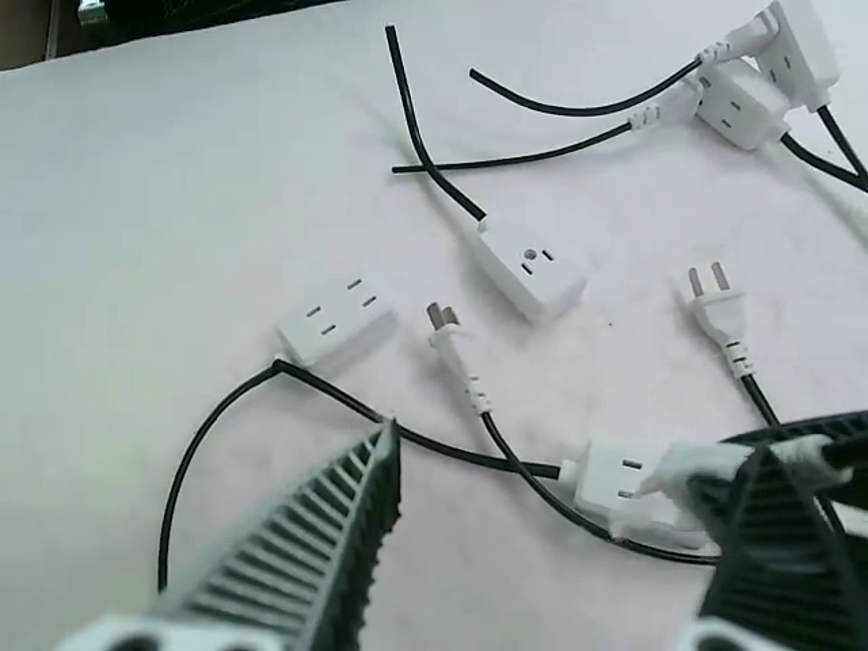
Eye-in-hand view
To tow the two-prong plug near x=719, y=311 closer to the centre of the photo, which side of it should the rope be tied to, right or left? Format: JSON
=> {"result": "left"}
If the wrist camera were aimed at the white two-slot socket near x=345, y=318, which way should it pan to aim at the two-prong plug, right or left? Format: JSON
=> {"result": "right"}
